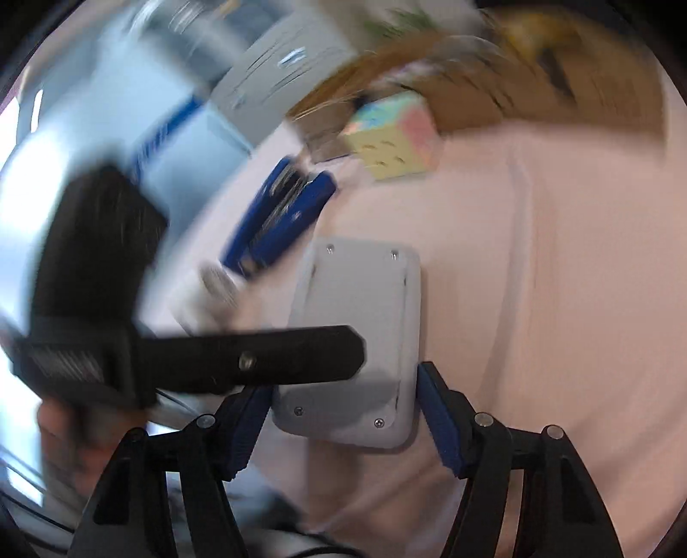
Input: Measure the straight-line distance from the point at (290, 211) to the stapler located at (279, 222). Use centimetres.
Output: 1.6 centimeters.
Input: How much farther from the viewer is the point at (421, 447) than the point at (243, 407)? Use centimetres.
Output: 3.3 centimeters.
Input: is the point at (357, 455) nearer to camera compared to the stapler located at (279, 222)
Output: Yes.
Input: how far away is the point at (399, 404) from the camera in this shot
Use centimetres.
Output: 10.9 centimeters.
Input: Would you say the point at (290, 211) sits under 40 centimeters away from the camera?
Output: Yes.
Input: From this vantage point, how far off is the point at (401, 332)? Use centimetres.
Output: 12.5 centimeters.
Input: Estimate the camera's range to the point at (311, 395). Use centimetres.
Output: 11.4 centimeters.
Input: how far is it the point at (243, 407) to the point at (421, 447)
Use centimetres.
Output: 9.2 centimeters.
